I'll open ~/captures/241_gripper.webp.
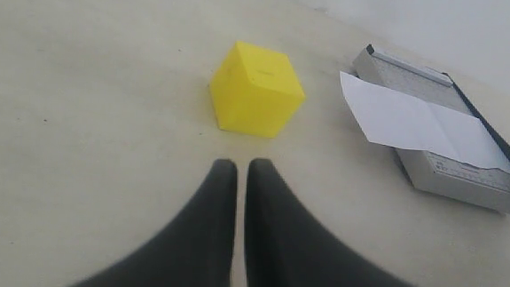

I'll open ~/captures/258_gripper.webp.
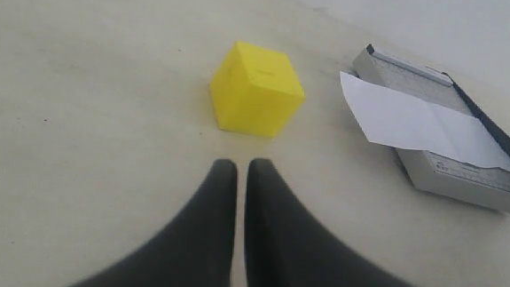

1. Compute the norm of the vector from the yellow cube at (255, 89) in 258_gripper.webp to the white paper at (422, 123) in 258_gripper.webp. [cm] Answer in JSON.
{"estimate_cm": 27.3}
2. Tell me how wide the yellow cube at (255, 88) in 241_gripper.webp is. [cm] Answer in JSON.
{"estimate_cm": 9.3}
